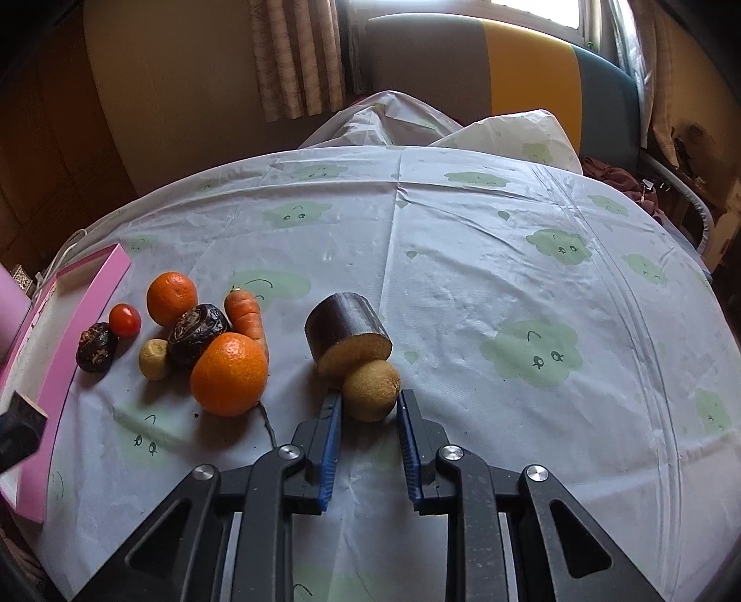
Check whether the width of the small brown fuzzy kiwi is under 0.5 in. No
Which is more close to camera, the red cherry tomato or the small brown fuzzy kiwi? small brown fuzzy kiwi
I'd like to know the distance between the orange carrot at (247,315) and the wrinkled dark brown fruit at (196,333). Give it in inches. Leave out the unit. 1.3
For this image, determine the depth of the small yellowish round fruit at (154,358). Give it in inches. Leave out the unit. 5.1
From the camera, how far is the counter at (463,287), in inches? Leave out the unit. 6.7
